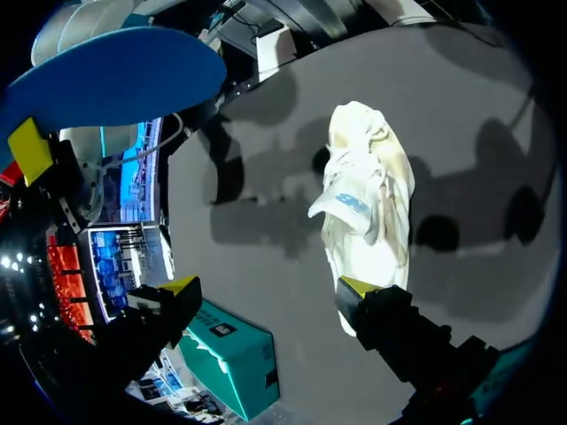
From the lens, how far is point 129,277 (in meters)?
3.79

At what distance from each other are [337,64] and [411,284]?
1.287ft

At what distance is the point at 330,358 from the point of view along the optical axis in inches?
10.97

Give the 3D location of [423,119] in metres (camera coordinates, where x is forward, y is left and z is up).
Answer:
(0.182, -0.207, 0.133)

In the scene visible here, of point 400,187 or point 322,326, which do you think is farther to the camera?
point 322,326

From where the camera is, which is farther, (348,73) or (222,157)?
(222,157)

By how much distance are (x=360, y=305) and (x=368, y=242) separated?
0.07m

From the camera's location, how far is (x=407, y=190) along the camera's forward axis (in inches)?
6.96

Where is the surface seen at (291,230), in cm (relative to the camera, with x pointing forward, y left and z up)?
(33.9, -2.6, -3.4)

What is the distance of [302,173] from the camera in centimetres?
32.0

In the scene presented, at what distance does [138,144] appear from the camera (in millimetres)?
1656

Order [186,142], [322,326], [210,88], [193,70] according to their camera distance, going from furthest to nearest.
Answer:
[186,142]
[322,326]
[210,88]
[193,70]

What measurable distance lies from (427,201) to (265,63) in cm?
86.5

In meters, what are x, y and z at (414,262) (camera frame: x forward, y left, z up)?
(0.204, -0.190, -0.070)

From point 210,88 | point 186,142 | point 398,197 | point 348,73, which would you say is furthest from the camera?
point 186,142

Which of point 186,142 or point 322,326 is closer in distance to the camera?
point 322,326

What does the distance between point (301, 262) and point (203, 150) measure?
1.507 ft

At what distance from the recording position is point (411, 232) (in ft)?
0.68

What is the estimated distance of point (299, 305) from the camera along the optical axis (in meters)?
0.33

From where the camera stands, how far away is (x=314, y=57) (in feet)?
0.93

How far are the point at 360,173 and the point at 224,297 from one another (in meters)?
0.50

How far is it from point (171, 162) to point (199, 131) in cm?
30.4

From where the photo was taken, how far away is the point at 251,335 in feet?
1.23
